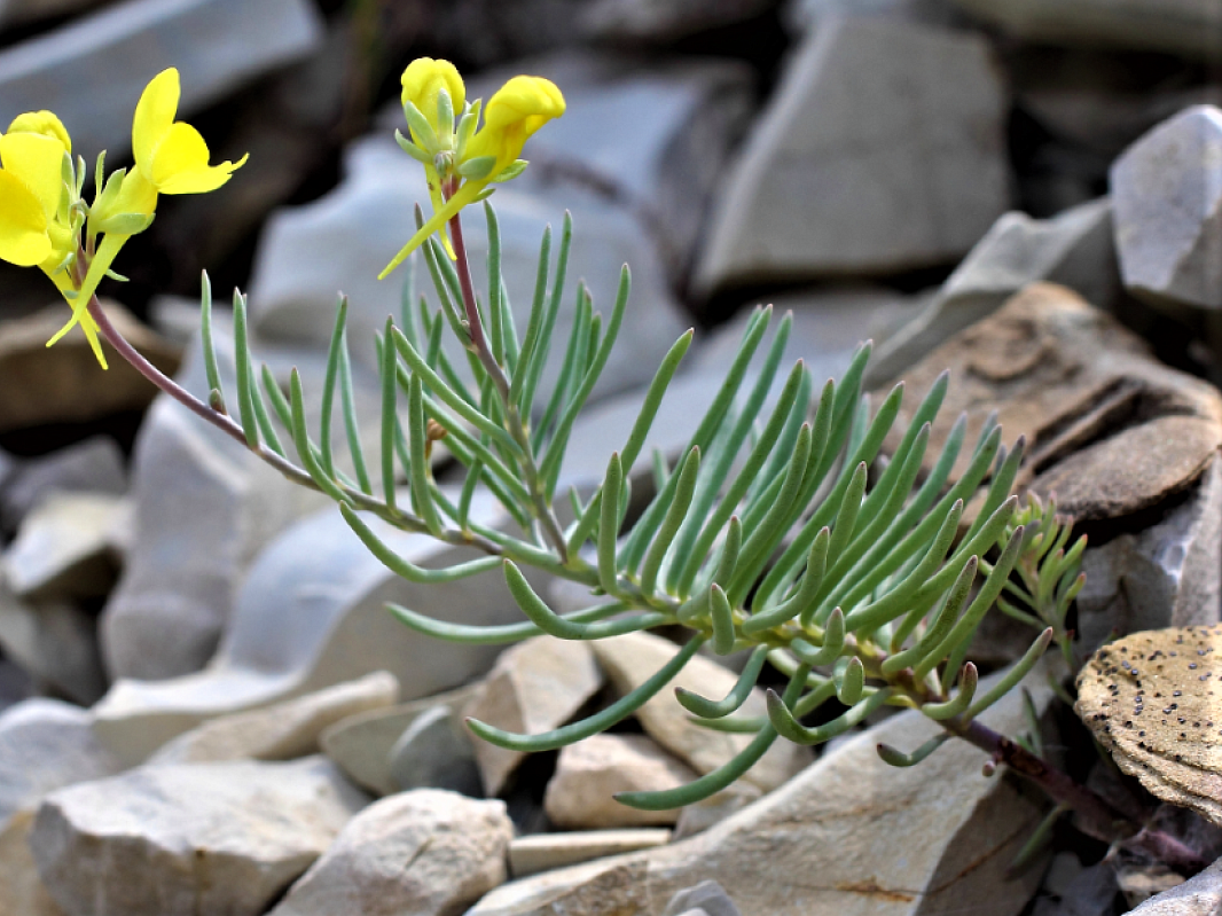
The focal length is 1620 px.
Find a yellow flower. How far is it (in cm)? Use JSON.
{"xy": [491, 146], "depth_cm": 14.8}
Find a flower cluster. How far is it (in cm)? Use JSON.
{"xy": [59, 210], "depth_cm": 14.6}
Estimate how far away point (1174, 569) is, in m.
0.193
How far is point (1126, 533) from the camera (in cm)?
20.2
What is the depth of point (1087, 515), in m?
0.200
